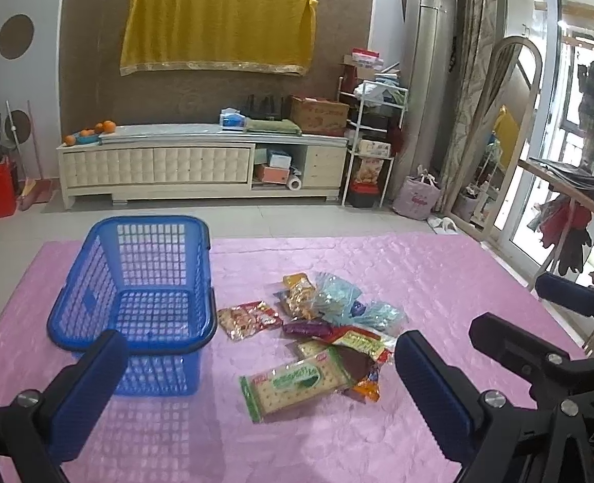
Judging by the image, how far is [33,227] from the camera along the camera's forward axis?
4.155ft

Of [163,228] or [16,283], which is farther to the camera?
[16,283]

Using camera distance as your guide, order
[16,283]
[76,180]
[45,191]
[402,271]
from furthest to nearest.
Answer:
1. [45,191]
2. [76,180]
3. [16,283]
4. [402,271]

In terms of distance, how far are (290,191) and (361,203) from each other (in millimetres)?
480

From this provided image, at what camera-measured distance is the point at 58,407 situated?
2.17 inches

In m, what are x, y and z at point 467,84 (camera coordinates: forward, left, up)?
(1.720, -1.190, 1.037)

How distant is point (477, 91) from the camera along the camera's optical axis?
171.8 cm

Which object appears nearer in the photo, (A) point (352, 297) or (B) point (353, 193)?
(A) point (352, 297)

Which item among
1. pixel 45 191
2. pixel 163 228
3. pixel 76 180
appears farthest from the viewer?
pixel 45 191

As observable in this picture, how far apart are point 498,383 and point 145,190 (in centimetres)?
175.7

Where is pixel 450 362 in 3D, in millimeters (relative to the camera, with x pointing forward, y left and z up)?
(448, -257, -195)

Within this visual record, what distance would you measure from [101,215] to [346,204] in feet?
4.941

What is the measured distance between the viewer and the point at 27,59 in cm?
114.6

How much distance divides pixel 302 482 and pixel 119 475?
0.645 ft

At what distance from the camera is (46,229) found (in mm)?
1277

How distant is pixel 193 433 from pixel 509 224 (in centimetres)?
219.2

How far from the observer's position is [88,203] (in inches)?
61.63

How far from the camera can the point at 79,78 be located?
1404 mm

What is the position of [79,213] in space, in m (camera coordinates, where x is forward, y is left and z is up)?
(1.461, 1.213, 0.154)

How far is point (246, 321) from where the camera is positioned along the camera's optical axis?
18.38 inches

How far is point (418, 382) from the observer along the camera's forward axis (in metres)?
0.092

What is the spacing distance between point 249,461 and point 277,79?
6.599ft

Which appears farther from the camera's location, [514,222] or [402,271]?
[514,222]
